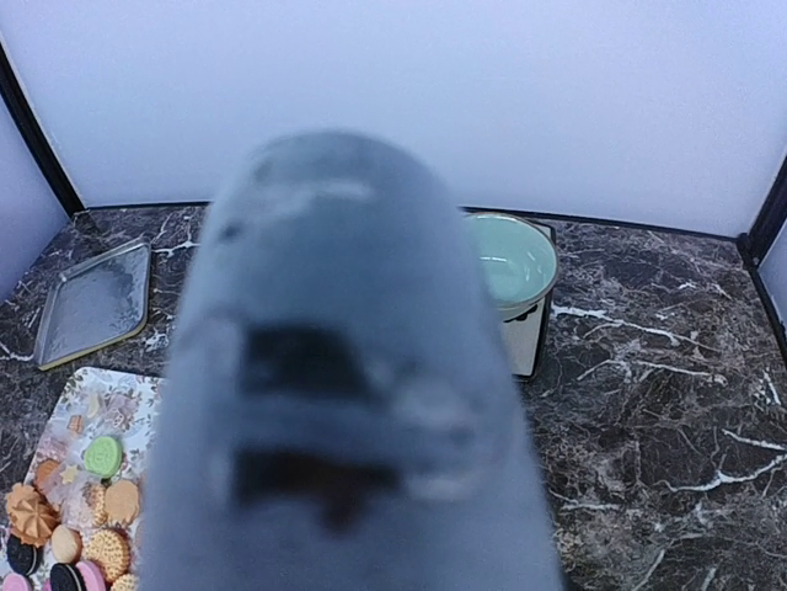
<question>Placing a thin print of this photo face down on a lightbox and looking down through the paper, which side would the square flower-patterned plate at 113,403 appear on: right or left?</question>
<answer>Right.</answer>
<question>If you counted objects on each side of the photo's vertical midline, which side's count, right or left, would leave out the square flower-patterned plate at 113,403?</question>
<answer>Right.</answer>
